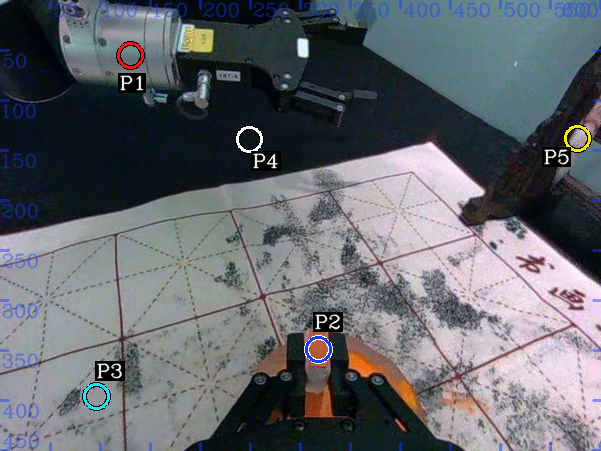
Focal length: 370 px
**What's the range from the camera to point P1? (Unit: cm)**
25.7 centimetres.

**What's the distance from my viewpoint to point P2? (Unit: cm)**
14.3 centimetres.

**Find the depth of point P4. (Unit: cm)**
42.7 centimetres.

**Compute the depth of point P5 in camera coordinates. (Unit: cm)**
25.8 centimetres.

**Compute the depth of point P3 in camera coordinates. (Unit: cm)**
21.7 centimetres.

